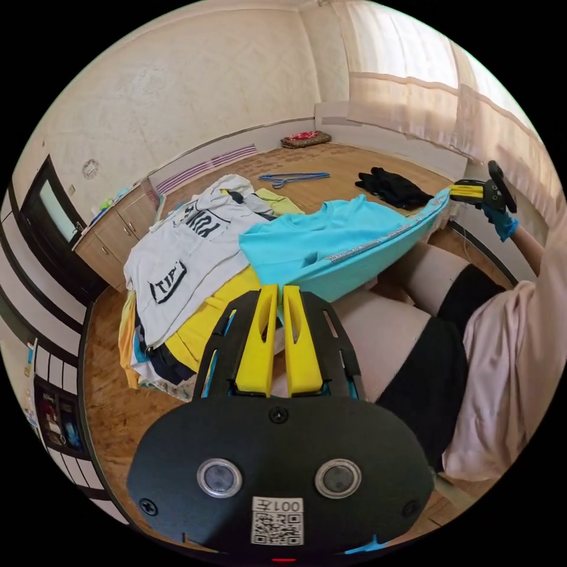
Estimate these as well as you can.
Say the depth of pixel x=199, y=291. Give it in centimeters.
Answer:
The depth is 36.4 cm.
If you stretched a string from pixel x=318, y=172 straight to pixel x=199, y=291, how long would it be? Give it in centimeters.
Answer:
Around 90.1 cm.
For this image, determine the depth of pixel x=154, y=213. Give it in centimeters.
Answer:
That's 119.6 cm.
Where along the depth axis is pixel x=327, y=344, counting from the camera? Give it in centimeters.
Answer:
7.8 cm.
Out of pixel x=316, y=214 and pixel x=325, y=372, which is closer in?
Answer:
Pixel x=325, y=372 is in front.
Now find how far pixel x=163, y=387 is from pixel x=325, y=372. Give it in centimeters.
Answer:
~58.1 cm
what is distance of pixel x=163, y=387 to the camera
Give it in centimeters.
Answer:
Its depth is about 37.8 cm.
distance camera pixel x=318, y=172
Give it in centimeters.
Answer:
The camera is 81.9 cm from pixel x=318, y=172.
